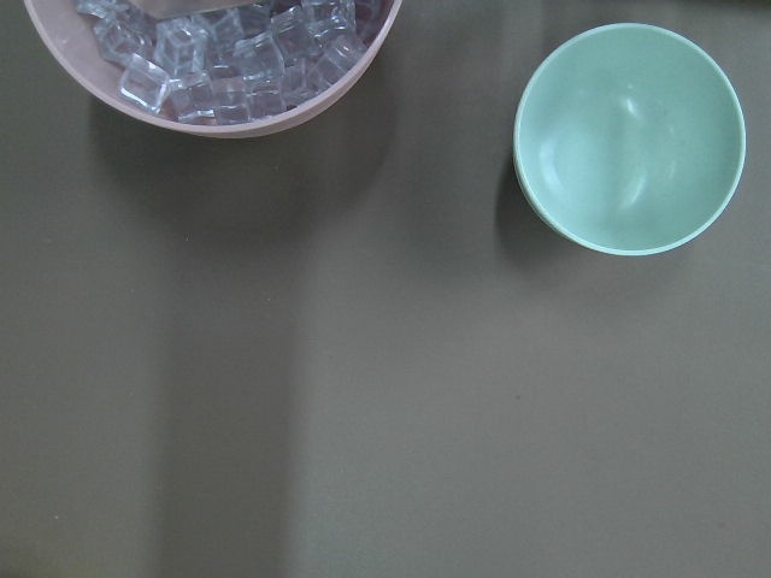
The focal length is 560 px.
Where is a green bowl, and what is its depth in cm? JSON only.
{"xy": [629, 139], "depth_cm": 36.9}
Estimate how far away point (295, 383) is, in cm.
37.0
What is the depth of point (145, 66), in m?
0.31
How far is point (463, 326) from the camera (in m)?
0.37
